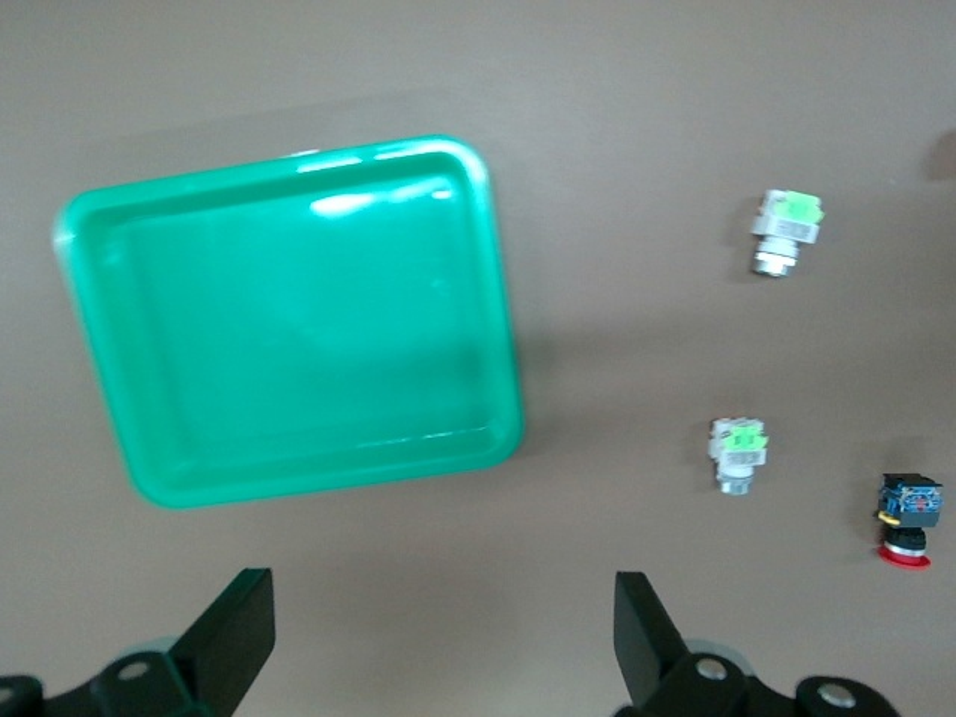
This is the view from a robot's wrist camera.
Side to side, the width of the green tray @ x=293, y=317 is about 335 millimeters.
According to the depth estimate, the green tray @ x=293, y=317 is 483 millimeters from the camera.
